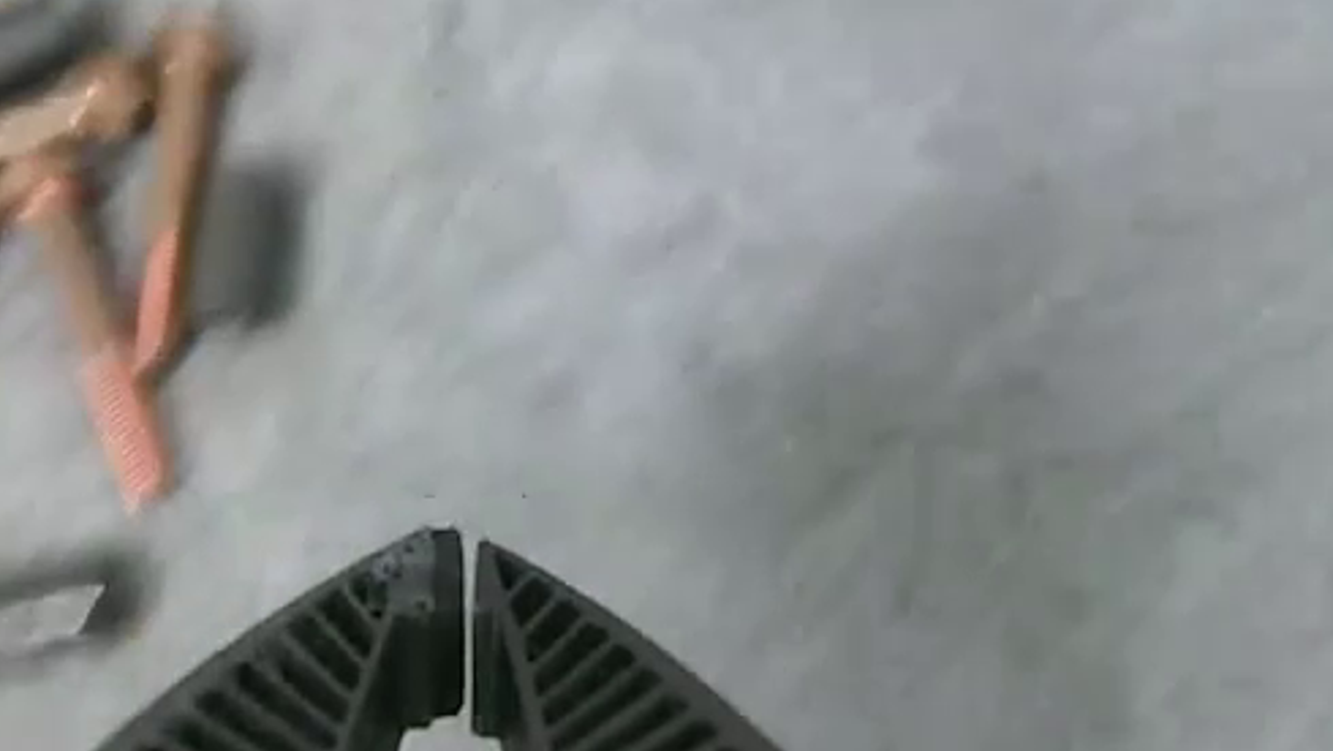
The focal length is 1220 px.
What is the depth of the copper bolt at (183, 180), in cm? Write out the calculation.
True size ≈ 6.8 cm
Edge pixels: (171, 356), (195, 19)
Apparent size = √((195 − 171)² + (356 − 19)²) = 338 px
Distance = focal length × true size ÷ apparent size = 1220 × 6.8 ÷ 338 = 24.5 cm
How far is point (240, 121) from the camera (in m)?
0.259
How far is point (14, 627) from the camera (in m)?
0.235
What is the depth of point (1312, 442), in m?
0.237
